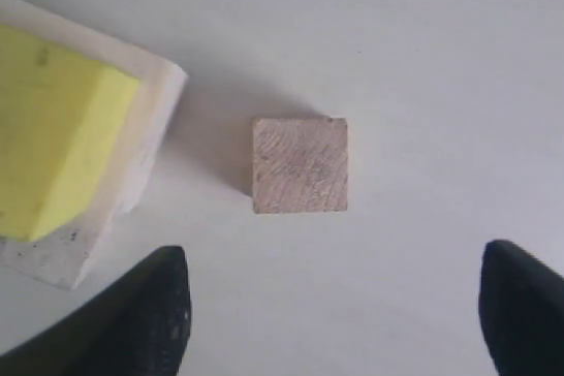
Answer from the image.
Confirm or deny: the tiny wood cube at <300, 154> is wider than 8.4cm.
no

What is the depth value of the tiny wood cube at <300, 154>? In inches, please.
10.3in

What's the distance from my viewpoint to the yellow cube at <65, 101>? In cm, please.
15.9cm

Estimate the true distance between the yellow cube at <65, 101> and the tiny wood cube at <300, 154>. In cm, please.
12.4cm

